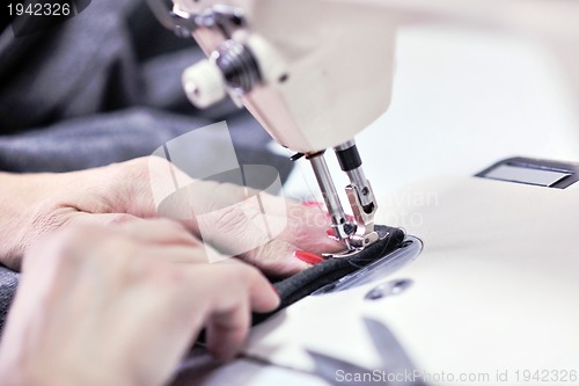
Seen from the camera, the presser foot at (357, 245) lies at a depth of 516 mm.
